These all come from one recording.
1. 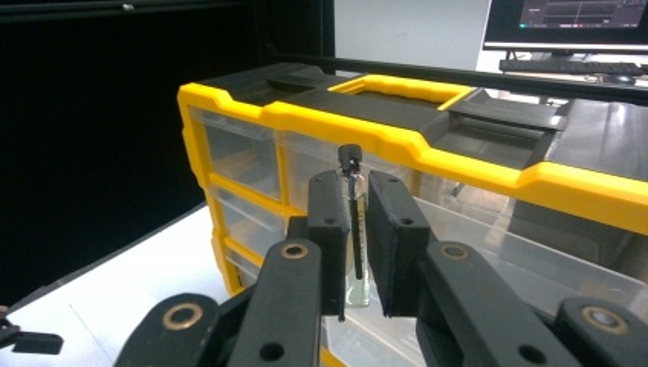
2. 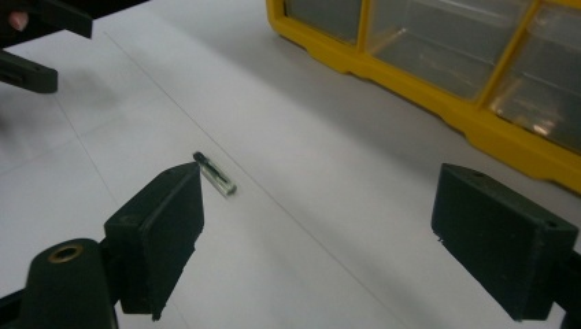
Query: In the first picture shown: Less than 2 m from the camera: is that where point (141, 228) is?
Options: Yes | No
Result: Yes
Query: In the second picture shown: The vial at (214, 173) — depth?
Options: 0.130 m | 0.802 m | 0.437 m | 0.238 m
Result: 0.238 m
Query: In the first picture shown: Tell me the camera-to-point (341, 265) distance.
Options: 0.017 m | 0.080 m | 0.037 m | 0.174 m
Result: 0.080 m
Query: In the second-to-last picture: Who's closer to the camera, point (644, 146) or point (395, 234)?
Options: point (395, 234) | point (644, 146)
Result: point (395, 234)
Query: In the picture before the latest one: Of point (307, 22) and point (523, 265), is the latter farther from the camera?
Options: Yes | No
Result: No
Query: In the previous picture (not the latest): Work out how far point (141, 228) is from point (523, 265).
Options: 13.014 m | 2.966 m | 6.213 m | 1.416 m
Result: 1.416 m
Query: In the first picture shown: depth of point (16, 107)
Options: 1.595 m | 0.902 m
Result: 0.902 m
